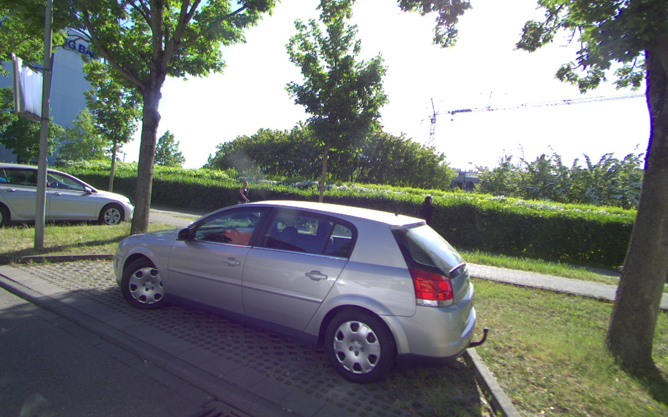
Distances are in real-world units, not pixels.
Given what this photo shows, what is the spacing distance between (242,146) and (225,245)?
3479 cm

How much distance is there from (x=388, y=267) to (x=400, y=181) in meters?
31.1

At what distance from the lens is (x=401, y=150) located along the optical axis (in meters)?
31.2

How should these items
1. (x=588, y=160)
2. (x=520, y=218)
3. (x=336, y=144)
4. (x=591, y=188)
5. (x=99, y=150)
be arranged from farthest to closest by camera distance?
(x=99, y=150) > (x=588, y=160) > (x=591, y=188) > (x=520, y=218) > (x=336, y=144)

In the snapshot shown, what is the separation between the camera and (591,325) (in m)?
5.13

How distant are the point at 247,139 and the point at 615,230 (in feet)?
91.5

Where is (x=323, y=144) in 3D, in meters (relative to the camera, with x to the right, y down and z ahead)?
(-0.34, -1.90, 11.22)

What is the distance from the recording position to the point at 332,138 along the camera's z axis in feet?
35.2

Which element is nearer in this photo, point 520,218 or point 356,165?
point 520,218

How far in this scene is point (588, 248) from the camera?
11508 mm

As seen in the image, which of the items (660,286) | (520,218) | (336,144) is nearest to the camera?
(660,286)

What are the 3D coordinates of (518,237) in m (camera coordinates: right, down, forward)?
(6.21, 0.95, 12.31)

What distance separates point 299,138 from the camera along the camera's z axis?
31.4 metres

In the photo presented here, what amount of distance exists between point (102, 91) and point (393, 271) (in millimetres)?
16595

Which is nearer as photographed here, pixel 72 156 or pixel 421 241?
pixel 421 241

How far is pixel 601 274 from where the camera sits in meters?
9.61

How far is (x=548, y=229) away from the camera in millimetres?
11957

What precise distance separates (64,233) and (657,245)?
1014cm

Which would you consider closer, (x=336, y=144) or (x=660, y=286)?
(x=660, y=286)

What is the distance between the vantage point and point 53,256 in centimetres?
607

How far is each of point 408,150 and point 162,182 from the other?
758 inches

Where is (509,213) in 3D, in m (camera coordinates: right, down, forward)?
(6.02, 0.15, 12.52)

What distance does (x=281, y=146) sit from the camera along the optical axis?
30.4m
